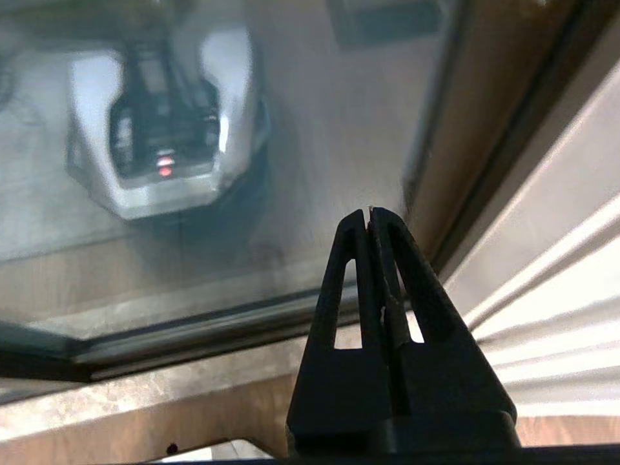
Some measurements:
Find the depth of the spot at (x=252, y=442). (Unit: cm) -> 113.3
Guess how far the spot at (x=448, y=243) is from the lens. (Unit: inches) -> 31.7
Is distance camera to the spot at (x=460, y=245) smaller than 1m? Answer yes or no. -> yes
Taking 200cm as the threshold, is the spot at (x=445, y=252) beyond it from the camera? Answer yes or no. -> no
